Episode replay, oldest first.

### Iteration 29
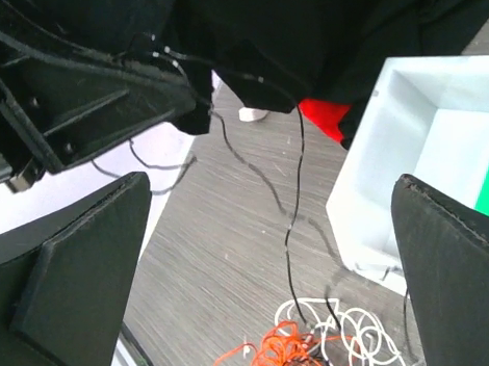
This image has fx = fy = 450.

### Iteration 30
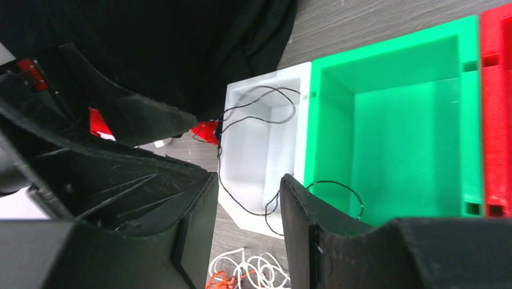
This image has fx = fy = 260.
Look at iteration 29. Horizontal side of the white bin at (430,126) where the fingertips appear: left
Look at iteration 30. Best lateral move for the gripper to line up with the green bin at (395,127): right.
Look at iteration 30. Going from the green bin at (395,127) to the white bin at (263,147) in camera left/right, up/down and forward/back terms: 126 millimetres left, 19 millimetres down and 106 millimetres forward.
